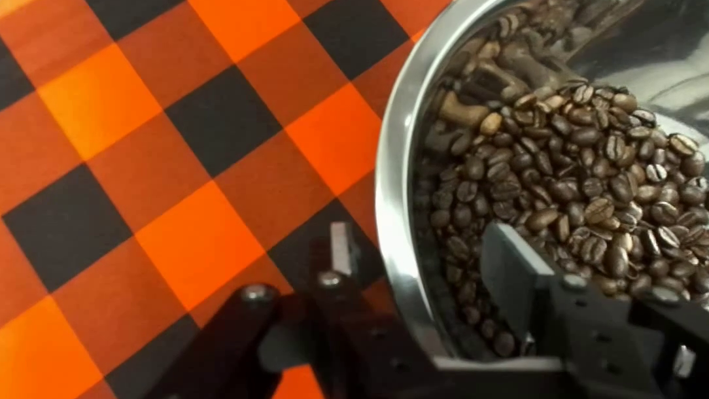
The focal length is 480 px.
[request] How do the surface at (707,318) and the surface at (310,59) compare, which is closer to the camera?
[reply] the surface at (707,318)
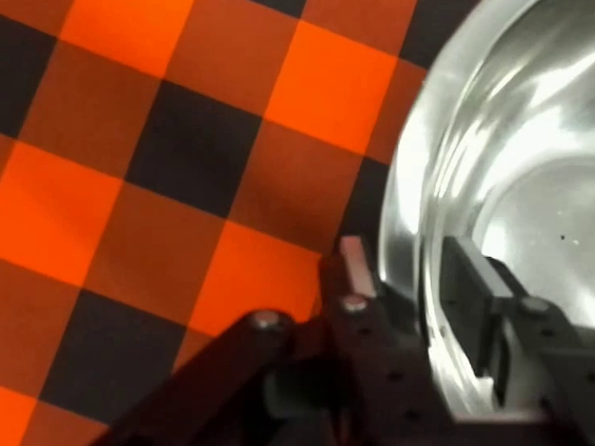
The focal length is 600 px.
[request] How do the surface at (170,280) and the surface at (175,379) compare, which is closer to the camera?
[reply] the surface at (175,379)
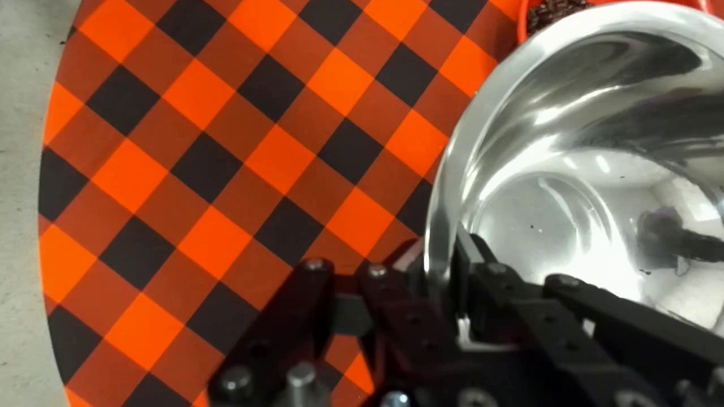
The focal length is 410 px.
[request] How do the surface at (225,52) and the surface at (33,126) compare, which is closer to the camera?
[reply] the surface at (225,52)
